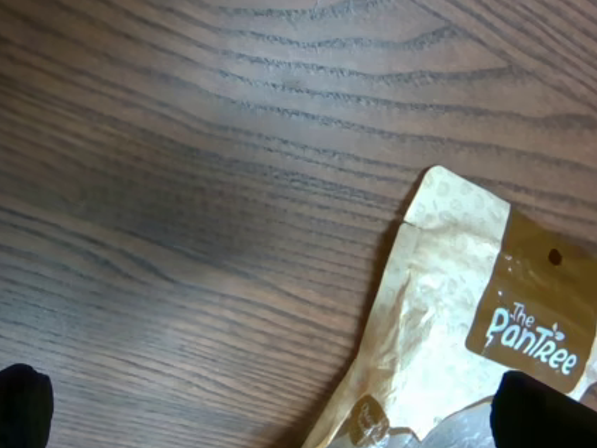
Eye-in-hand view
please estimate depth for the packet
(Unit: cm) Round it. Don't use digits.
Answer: nineteen centimetres
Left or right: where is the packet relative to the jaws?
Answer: right
